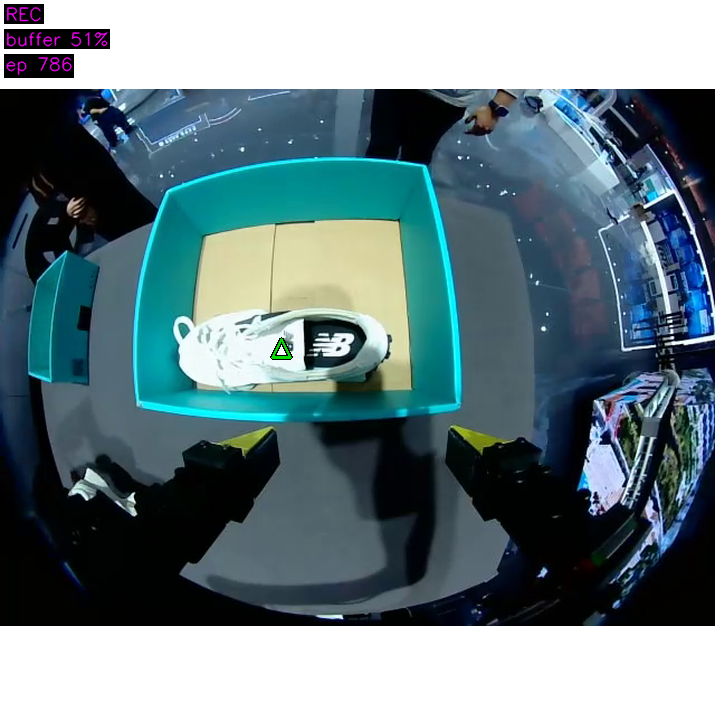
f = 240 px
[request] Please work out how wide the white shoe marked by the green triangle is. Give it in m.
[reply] I'd say 0.073 m.
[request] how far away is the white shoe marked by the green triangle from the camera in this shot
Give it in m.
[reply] I'd estimate 0.239 m.
